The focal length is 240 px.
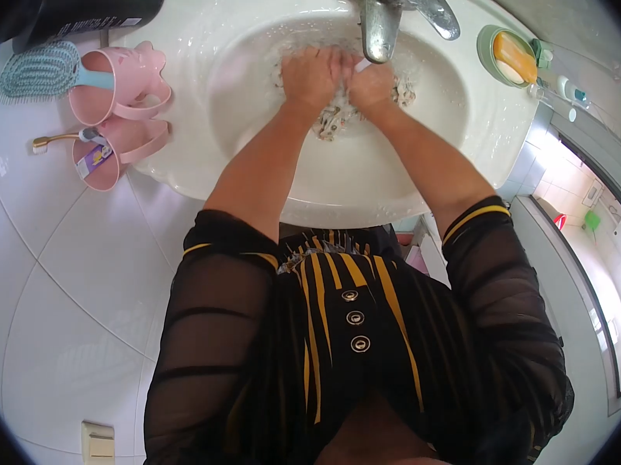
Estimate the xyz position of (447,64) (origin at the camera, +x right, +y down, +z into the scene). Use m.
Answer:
(0.205, -0.250, 0.244)

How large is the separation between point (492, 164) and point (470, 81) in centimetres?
18.3

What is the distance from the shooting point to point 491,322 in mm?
145

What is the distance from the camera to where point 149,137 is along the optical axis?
26.5 centimetres

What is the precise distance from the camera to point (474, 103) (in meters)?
0.274

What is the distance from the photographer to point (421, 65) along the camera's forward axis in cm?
29.7

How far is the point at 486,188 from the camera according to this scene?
20.8cm

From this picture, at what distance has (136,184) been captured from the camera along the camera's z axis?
372mm

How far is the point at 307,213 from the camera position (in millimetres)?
404

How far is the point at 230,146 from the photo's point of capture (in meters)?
0.337

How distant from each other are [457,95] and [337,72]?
20.0 cm

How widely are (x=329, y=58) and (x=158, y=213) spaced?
18.48 inches

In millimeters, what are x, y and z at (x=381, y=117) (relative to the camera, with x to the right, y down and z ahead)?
(106, -171, 313)

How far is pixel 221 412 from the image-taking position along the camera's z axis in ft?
0.374

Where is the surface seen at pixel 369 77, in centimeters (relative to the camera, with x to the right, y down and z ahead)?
(8.9, -23.1, 29.3)

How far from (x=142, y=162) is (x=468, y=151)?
56.3 cm
